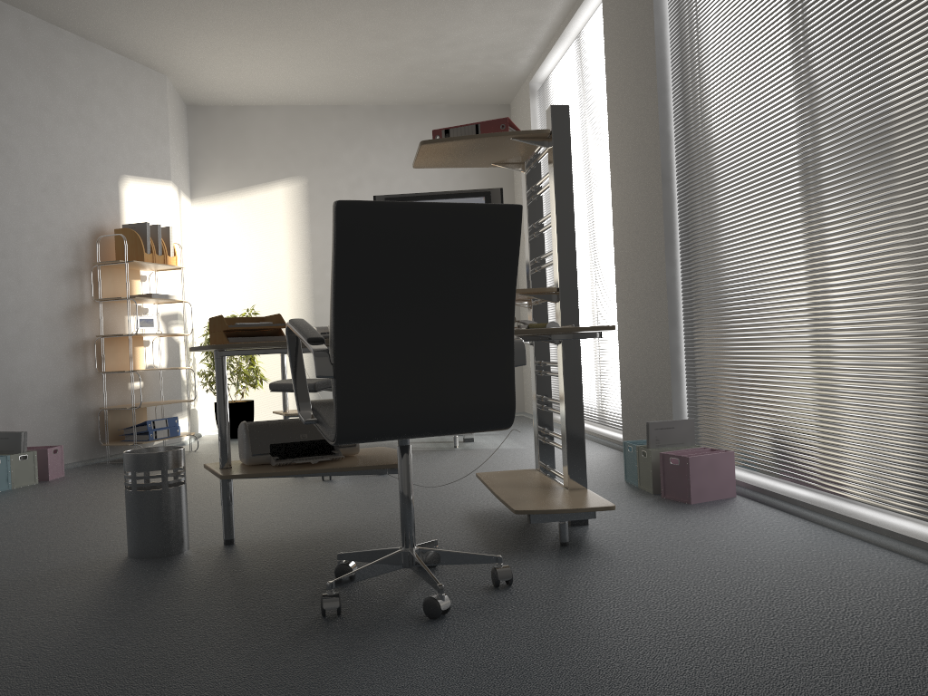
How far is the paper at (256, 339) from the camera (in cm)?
311.8
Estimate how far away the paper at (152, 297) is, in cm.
586.6
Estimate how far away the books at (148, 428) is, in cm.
576.8
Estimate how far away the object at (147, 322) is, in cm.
576.5
